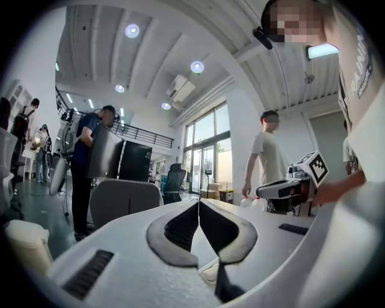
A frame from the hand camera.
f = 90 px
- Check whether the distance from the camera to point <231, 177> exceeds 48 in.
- Yes
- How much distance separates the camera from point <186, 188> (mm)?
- 4462 mm
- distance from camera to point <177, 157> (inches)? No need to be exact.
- 211 in
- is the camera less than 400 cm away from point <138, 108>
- No
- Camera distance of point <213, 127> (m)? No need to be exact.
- 4.13 m
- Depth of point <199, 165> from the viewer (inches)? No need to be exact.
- 169 in
